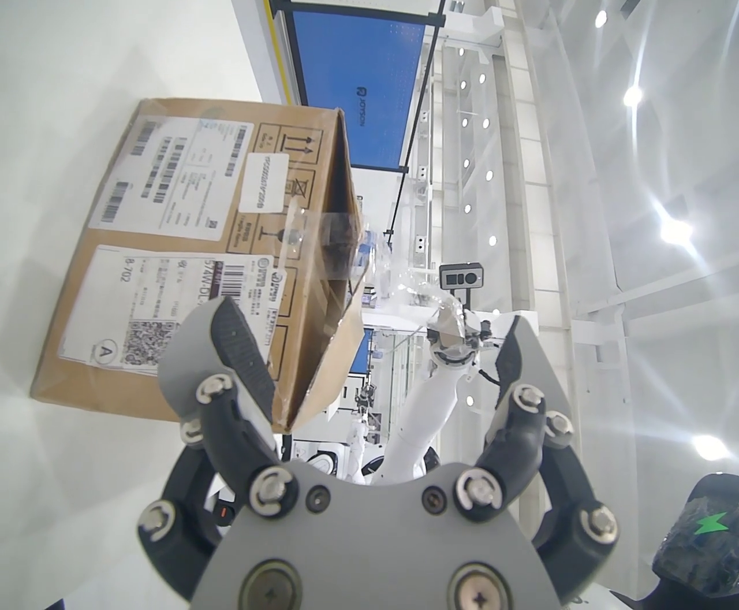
Q: Need the farther of the surface at (x=279, y=118) and the surface at (x=170, y=250) from the camera.
A: surface at (x=279, y=118)
Q: Estimate how far from the lens the surface at (x=559, y=424) is. I need it in centimeters. Just the number.
A: 7.4
Q: For this image, is the surface at (x=430, y=536) less than 9cm away from the camera? True or false?
A: True.
Q: How far off is the surface at (x=116, y=46) from whoever took this picture? I need it in centimeters. Just the number.
A: 17.8
Q: What is the distance between the surface at (x=430, y=536) and the surface at (x=375, y=124), measured point to point? I need it in centimeters. Just the number.
A: 307.6
